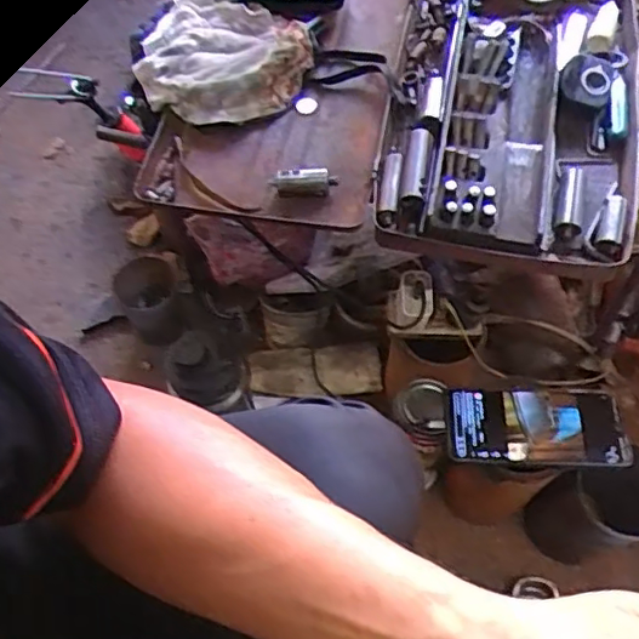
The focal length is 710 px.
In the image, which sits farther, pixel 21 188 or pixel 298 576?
pixel 21 188

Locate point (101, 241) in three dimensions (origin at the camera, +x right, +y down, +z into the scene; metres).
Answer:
(-0.325, -0.115, 1.048)

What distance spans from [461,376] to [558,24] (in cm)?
35.5

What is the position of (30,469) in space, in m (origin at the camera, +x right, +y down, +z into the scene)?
(-0.123, 0.064, 0.300)

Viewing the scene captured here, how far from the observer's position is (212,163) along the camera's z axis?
660mm

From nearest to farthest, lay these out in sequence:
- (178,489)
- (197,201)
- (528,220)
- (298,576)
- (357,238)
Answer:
(298,576) < (178,489) < (528,220) < (197,201) < (357,238)

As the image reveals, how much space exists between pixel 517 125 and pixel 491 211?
11.9 cm

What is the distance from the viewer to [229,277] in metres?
0.886

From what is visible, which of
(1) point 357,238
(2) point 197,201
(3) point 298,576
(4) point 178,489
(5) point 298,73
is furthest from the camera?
(1) point 357,238

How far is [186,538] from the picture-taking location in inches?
12.96

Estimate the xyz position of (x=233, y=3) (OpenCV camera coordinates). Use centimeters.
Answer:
(-9.0, -32.9, 73.3)

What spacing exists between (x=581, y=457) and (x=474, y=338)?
0.571 feet

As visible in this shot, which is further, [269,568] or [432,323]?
[432,323]

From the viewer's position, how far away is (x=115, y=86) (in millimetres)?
1137

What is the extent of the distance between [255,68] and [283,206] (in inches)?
5.71

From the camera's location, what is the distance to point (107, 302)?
98.1 centimetres

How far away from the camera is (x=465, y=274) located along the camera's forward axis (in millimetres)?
894

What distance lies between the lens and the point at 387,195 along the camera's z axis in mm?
577

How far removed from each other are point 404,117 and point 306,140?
0.094 m

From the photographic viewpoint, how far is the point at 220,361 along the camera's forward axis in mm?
653

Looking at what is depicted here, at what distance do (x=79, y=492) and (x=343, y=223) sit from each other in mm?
332

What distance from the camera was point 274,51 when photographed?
2.217 ft

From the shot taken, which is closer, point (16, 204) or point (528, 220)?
point (528, 220)
